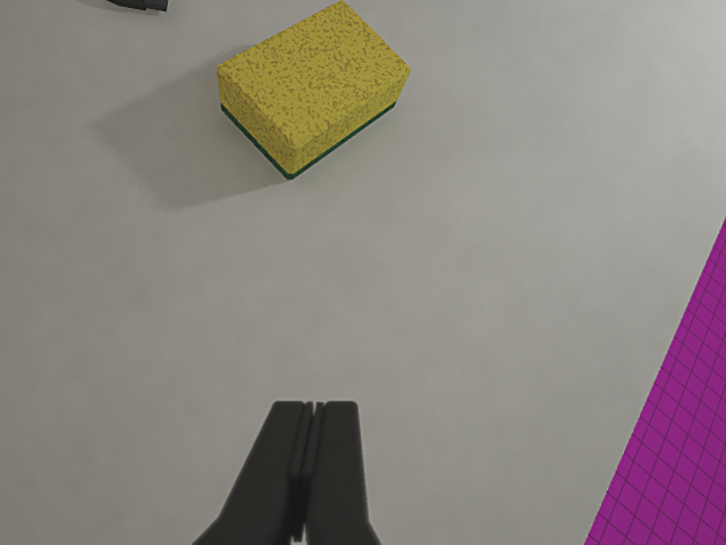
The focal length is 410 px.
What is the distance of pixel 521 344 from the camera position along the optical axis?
24.6cm

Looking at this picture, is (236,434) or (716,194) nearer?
(236,434)

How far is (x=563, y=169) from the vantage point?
11.63 inches

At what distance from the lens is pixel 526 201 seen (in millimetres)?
279

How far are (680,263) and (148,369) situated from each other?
34.9cm

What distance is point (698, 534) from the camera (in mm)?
951

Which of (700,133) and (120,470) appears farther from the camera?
(700,133)

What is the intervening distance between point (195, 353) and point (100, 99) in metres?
0.152

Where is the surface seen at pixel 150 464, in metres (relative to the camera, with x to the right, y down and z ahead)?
(-0.095, 0.086, 0.184)

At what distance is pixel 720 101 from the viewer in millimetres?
364

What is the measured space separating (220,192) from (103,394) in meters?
0.115

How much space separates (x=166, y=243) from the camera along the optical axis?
213mm

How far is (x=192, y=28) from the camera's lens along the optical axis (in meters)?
0.255

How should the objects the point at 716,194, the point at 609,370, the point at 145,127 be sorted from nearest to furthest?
1. the point at 145,127
2. the point at 609,370
3. the point at 716,194

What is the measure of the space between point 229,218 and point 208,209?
0.49 inches

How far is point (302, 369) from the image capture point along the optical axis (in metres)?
0.211

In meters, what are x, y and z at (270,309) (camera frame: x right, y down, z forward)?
(-0.049, 0.019, 0.216)
